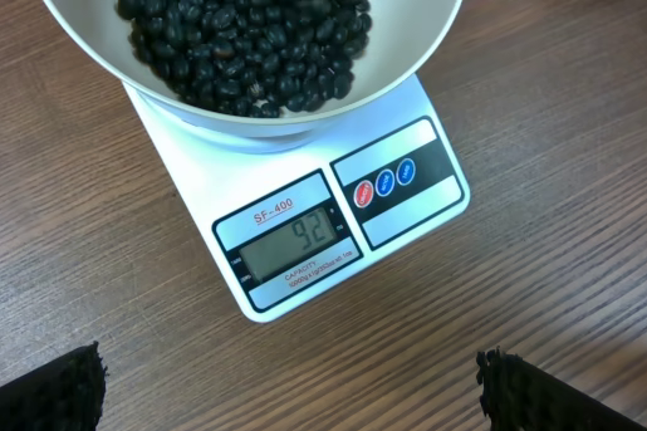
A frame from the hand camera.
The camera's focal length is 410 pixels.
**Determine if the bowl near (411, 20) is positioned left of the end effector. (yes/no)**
No.

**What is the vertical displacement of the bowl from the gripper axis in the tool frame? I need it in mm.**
Up: 75 mm.

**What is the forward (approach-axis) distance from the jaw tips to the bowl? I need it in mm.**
Around 134 mm.

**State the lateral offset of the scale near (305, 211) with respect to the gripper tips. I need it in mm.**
Right: 2 mm.

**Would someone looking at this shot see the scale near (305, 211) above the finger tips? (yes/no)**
Yes.

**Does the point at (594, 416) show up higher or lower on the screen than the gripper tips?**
Lower.

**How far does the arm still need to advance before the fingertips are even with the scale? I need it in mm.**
Around 135 mm.

